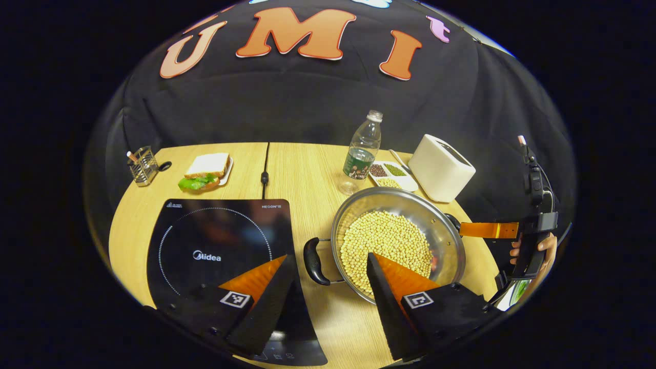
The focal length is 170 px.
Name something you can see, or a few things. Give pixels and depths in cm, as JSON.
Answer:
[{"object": "pot", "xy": [397, 241], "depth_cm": 28.7}, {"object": "induction cooktop", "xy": [215, 245], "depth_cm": 18.6}, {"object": "near-side handle", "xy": [311, 261], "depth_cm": 18.6}]

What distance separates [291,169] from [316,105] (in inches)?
10.64

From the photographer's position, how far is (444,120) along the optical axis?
60.2cm

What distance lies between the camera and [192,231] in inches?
7.37

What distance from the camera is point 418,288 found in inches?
2.75

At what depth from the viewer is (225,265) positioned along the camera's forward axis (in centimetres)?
16.7

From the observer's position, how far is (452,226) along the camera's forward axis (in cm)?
25.3

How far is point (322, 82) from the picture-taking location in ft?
1.405

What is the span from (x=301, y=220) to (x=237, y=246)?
15.3 cm

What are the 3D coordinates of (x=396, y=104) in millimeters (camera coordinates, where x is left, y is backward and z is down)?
(-270, -525, -362)

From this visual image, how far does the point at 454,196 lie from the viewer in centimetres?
41.7

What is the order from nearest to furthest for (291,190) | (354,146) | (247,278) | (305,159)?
1. (247,278)
2. (354,146)
3. (291,190)
4. (305,159)

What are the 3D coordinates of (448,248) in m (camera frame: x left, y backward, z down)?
(-0.242, -0.237, 0.142)

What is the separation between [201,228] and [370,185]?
1.384 ft

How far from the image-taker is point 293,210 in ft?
1.126

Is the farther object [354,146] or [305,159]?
[305,159]

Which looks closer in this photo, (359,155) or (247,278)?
(247,278)

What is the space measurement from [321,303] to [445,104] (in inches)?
36.33
